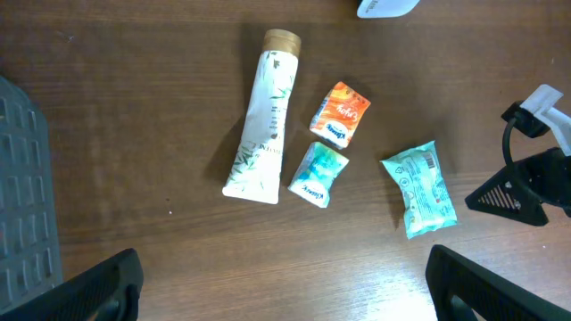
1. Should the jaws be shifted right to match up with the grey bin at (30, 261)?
Nope
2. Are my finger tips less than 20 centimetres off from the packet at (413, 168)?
Nope
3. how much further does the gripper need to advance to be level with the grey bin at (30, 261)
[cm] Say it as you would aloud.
Twelve centimetres
